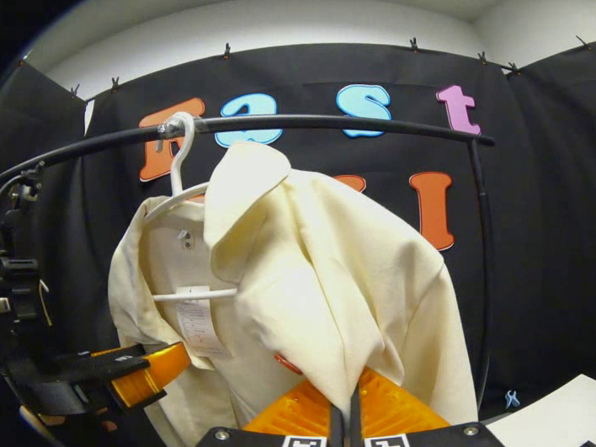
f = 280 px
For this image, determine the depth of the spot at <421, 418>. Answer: 6.5 centimeters.
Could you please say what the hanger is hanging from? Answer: The hanger is hanging from the black rail.
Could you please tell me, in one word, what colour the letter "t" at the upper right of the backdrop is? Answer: Pink.
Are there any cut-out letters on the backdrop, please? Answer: Yes, there are colourful cut-out letters on the backdrop.
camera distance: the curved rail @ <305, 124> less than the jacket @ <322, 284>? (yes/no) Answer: No.
